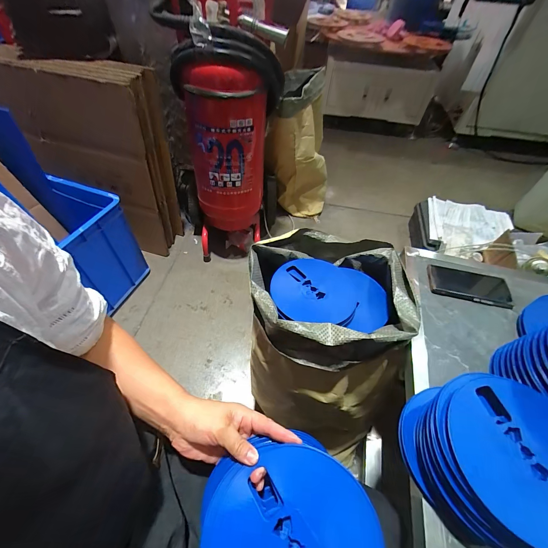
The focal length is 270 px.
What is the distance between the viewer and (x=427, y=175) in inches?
65.95

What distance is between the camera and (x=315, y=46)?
86.96 inches

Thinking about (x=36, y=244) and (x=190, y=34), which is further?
(x=190, y=34)

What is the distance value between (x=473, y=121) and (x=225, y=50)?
66.42 inches

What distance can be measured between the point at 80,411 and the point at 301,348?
0.338 meters

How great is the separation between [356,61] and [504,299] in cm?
166.6

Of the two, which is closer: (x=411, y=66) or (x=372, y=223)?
(x=372, y=223)

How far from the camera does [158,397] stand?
340 millimetres

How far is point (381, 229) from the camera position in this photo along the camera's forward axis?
1.274 m

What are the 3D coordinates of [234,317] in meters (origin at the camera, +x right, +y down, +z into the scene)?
(-0.145, 0.161, 1.002)

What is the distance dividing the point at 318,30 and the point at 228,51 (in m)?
1.711

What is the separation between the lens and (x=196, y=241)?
121.2 centimetres

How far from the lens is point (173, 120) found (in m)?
1.225

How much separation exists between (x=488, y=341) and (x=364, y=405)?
0.861 feet

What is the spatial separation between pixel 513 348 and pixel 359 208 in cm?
103.7

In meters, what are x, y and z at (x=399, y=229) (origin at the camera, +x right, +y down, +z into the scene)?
(0.577, -0.202, 1.247)

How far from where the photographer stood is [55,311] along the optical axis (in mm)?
265

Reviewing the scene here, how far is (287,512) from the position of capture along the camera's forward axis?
0.957 ft

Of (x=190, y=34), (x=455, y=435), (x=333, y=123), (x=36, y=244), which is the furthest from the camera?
(x=333, y=123)

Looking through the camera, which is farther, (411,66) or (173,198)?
(411,66)

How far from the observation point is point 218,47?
27.88 inches

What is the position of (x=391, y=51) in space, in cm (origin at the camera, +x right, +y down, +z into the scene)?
(64.4, -121.9, 149.4)

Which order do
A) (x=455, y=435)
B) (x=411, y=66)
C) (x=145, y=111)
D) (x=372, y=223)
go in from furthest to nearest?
(x=411, y=66)
(x=372, y=223)
(x=145, y=111)
(x=455, y=435)
